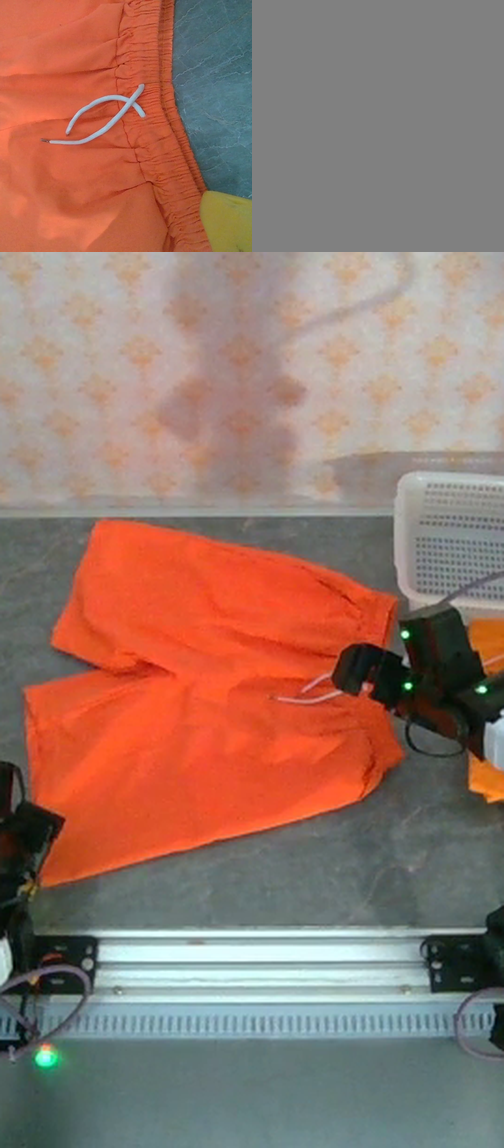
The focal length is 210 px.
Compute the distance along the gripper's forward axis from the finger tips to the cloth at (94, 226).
approx. 2.5 in
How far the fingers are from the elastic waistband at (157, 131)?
approx. 4.8 in
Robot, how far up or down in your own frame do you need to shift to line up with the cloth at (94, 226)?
3.9 in down
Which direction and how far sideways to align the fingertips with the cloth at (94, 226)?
0.1 in left
